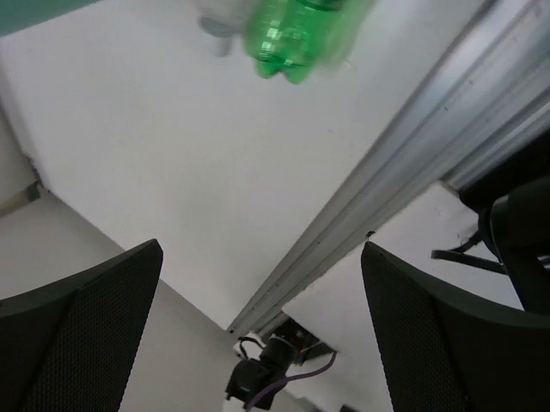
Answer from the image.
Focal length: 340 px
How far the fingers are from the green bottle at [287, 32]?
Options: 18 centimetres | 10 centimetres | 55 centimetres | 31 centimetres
18 centimetres
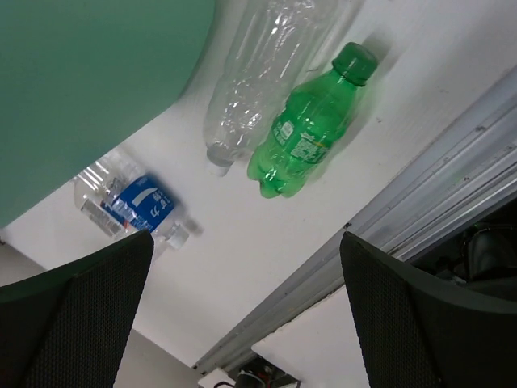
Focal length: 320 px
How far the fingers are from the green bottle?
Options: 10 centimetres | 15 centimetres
15 centimetres
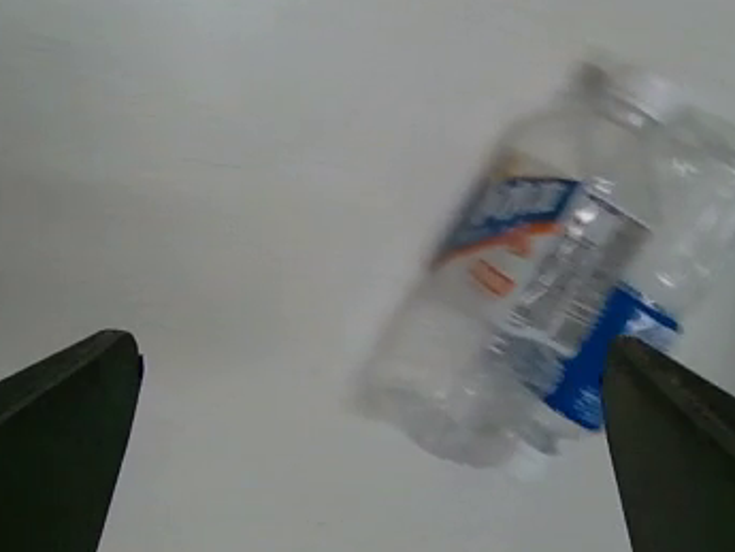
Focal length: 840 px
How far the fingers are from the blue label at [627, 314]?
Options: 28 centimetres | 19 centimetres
28 centimetres
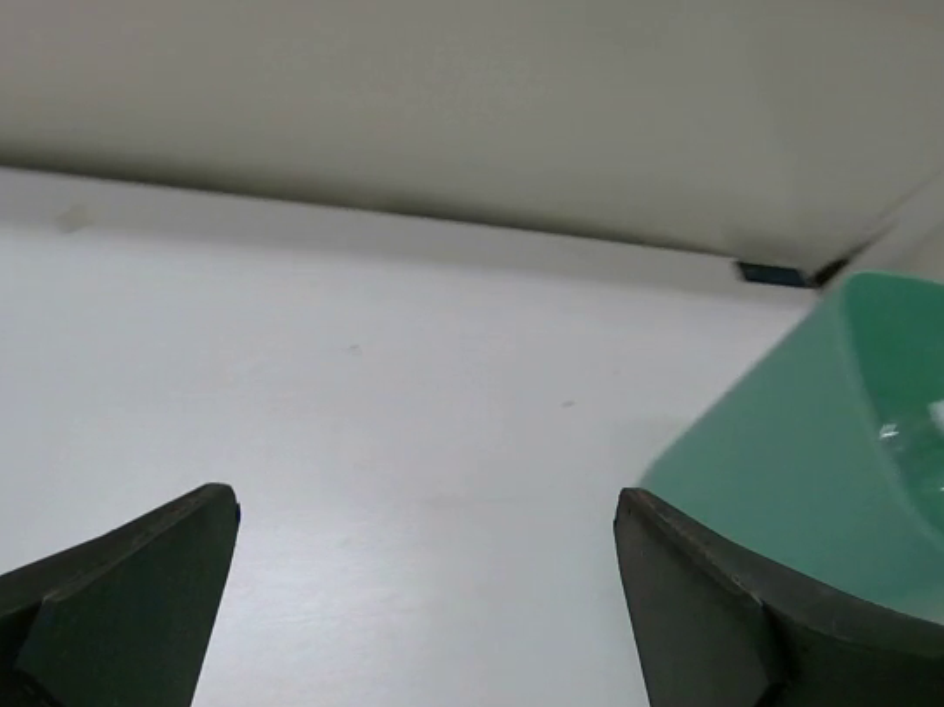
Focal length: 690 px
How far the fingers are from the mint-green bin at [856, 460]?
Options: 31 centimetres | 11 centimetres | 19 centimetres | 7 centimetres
31 centimetres
